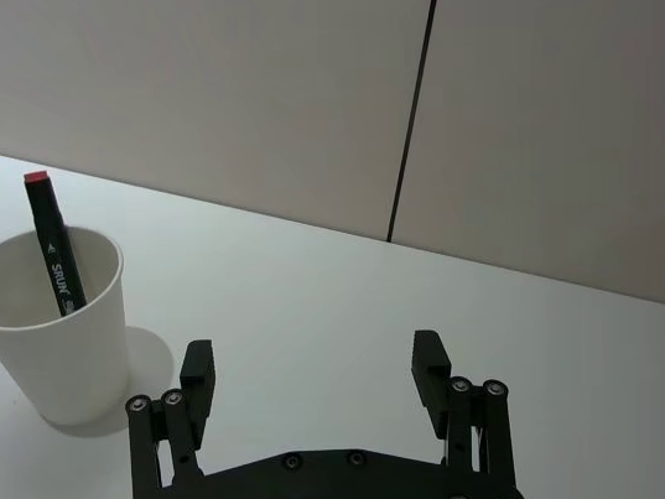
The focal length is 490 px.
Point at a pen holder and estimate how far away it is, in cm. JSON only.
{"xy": [66, 362], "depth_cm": 27.6}
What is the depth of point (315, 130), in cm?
45.7
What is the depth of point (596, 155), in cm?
39.0
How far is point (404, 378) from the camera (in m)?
0.376
